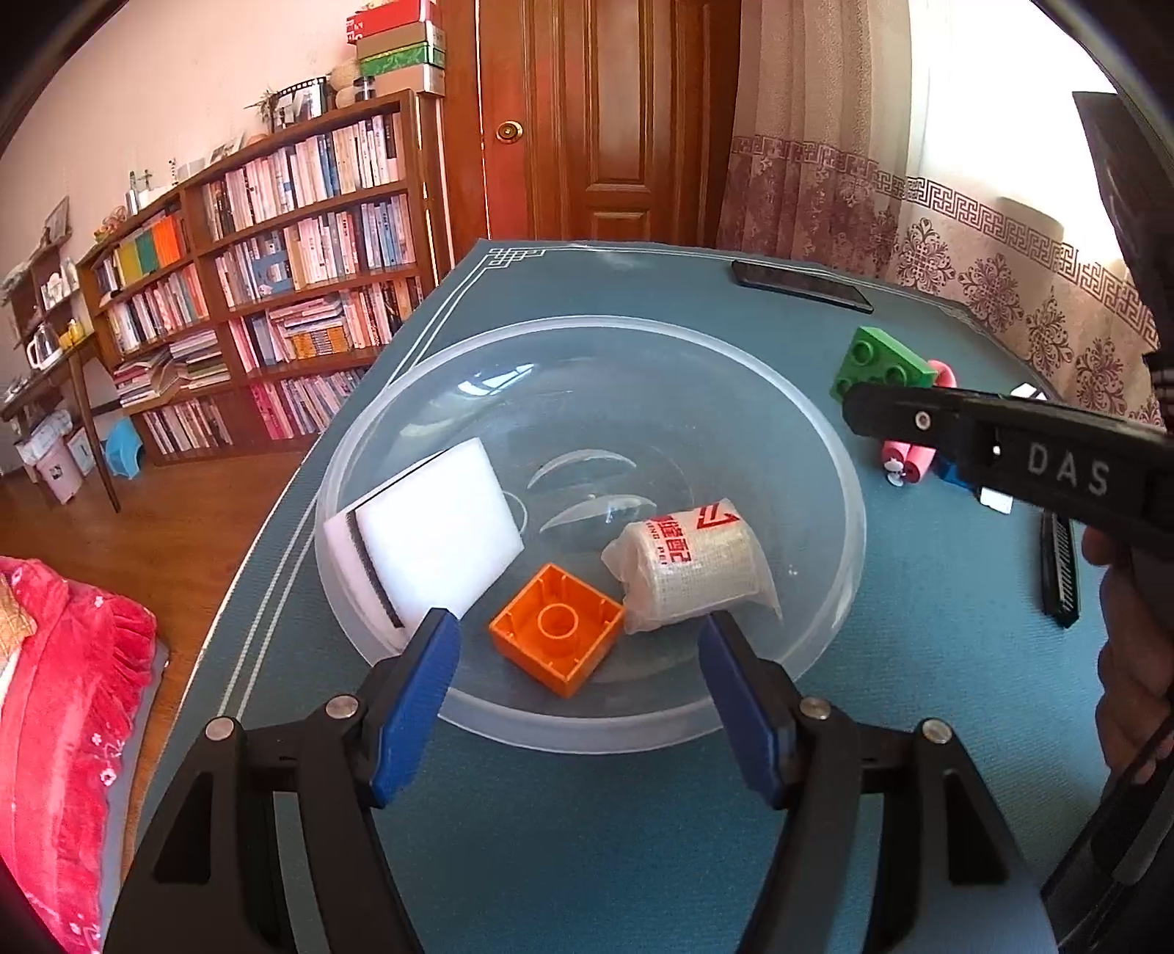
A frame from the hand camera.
The orange block at pixel (560, 627) is approximately 3 centimeters in width.
The range from the camera to the green block at pixel (874, 356) is 13 centimeters.
